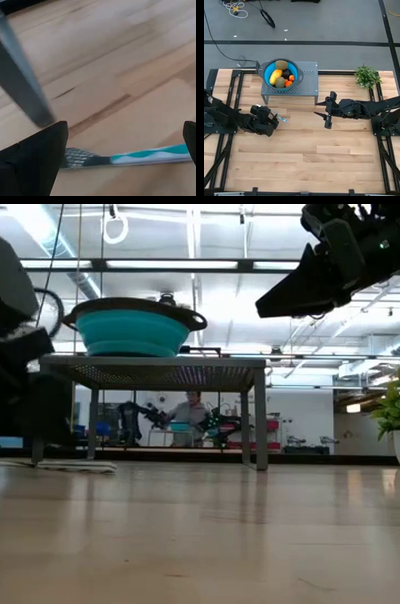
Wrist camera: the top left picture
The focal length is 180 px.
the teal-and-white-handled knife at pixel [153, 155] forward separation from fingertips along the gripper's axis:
1.0 cm
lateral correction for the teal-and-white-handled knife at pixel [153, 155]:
right
